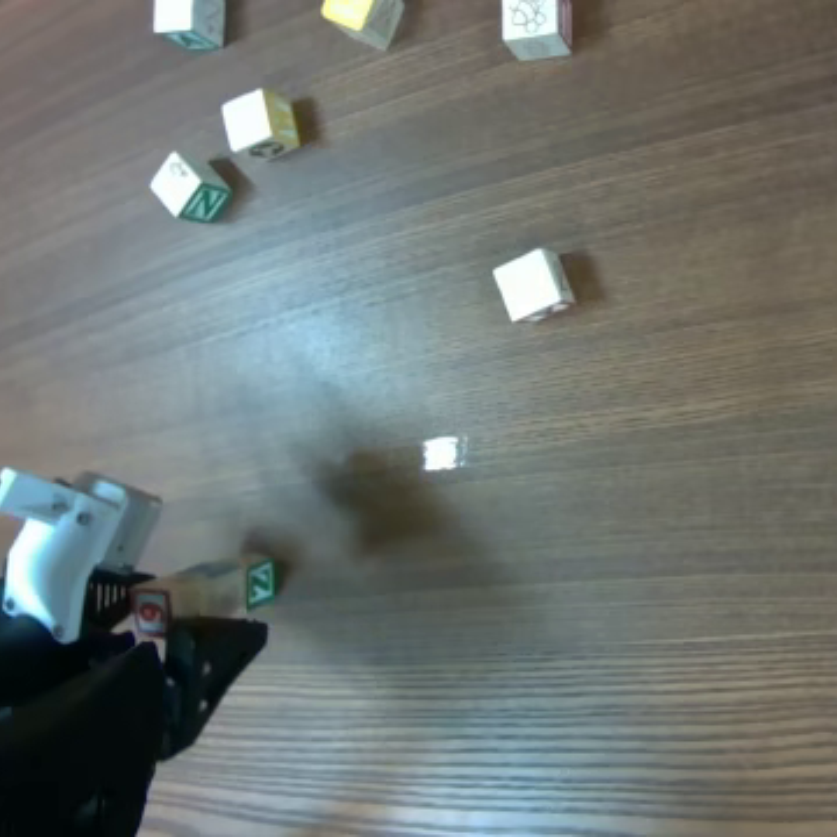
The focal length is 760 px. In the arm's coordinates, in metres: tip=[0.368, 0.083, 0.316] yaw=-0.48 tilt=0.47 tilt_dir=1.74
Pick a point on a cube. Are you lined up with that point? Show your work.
Cube: at (531, 277)
Where the gripper would land: (708, 450)
Gap right in the image ≈ -0.092 m
Gap up in the image ≈ 0.091 m
Image right, in the arm's axes = (cos(yaw), sin(yaw)) = (cos(-0.48), sin(-0.48)) = (0.887, -0.462)
Image up, in the arm's axes = (-sin(yaw), cos(yaw)) = (0.462, 0.887)
Move = gap right × image right + gap up × image up = -0.092 × (0.887, -0.462) + 0.091 × (0.462, 0.887) = (-0.040, 0.123) m
Target = tip + move = (0.368, 0.083) + (-0.040, 0.123) = (0.328, 0.206) m
Length of the move = √((-0.040)² + 0.123²) = 0.129 m
Lined up (within 0.02 m)? 0.129 ≥ 0.02, so no
